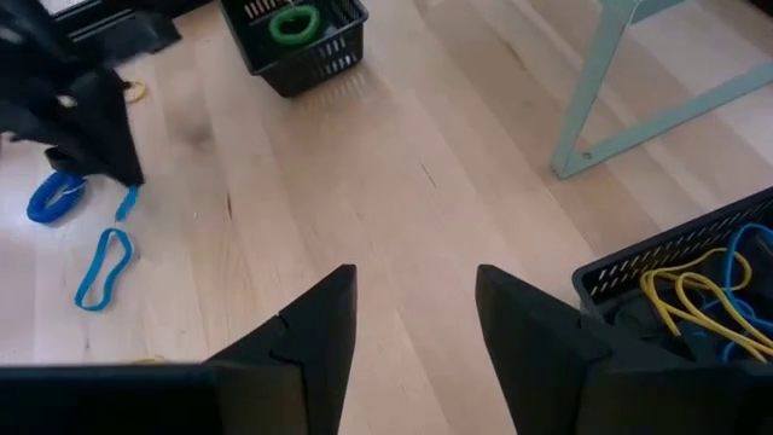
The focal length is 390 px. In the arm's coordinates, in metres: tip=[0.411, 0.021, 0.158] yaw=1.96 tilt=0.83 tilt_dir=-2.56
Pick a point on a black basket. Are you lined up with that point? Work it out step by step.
Black basket: at (298, 67)
Going straight down, the gripper lands at: (452, 354)
Error right in the image ≈ -0.117 m
Error up in the image ≈ 0.240 m
Image right, in the arm's axes = (cos(yaw), sin(yaw)) = (cos(1.96), sin(1.96)) = (-0.379, 0.925)
Image up, in the arm's axes = (-sin(yaw), cos(yaw)) = (-0.925, -0.379)
Move = error right * image right + error up * image up = -0.117 * (-0.379, 0.925) + 0.240 * (-0.925, -0.379) = (-0.178, -0.199) m
New position = tip + move = (0.411, 0.021) + (-0.178, -0.199) = (0.233, -0.178) m
Distance to move = sqrt((-0.178)^2 + (-0.199)^2) = 0.267 m
Lined up (within 0.02 m)? 0.267 >= 0.02, so no
